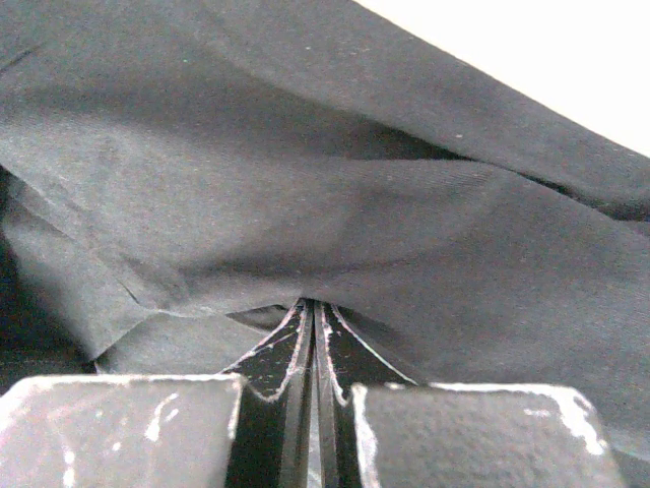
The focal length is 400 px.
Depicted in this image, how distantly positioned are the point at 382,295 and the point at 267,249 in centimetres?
3.9

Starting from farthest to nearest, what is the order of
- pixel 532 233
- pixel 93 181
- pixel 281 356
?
pixel 93 181 > pixel 532 233 > pixel 281 356

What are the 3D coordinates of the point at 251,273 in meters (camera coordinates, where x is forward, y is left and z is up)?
(0.132, 0.024, -0.009)

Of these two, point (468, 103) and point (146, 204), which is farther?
point (146, 204)

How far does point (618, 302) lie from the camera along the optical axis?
4.17 inches

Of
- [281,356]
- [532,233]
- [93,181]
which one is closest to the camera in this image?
[281,356]

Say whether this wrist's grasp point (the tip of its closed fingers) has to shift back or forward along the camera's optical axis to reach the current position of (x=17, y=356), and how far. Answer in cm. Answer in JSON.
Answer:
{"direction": "forward", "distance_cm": 2.6}

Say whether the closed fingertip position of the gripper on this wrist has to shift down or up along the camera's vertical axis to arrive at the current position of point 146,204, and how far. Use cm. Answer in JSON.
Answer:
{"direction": "up", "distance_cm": 3.4}

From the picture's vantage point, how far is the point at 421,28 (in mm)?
96

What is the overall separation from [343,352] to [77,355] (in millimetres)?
155

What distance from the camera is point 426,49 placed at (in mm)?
99

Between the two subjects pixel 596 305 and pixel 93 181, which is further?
pixel 93 181

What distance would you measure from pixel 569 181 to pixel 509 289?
3.3cm

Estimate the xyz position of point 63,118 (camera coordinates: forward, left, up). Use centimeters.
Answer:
(11.9, 7.9, 3.9)

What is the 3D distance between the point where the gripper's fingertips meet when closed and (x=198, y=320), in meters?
0.049

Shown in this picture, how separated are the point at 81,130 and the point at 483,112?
11.7cm

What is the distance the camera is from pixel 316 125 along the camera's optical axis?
0.112m

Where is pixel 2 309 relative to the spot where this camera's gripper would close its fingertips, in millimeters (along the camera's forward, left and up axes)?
(19, 134, -6)

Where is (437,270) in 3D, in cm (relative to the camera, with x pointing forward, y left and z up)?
(11.6, -3.3, -0.7)

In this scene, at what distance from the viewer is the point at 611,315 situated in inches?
4.23

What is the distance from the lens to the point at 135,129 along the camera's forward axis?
0.119m

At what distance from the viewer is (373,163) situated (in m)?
0.110

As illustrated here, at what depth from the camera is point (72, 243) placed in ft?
0.500

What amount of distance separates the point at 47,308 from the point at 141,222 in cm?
7.8

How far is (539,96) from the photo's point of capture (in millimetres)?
96

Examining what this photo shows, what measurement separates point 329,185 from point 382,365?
54mm
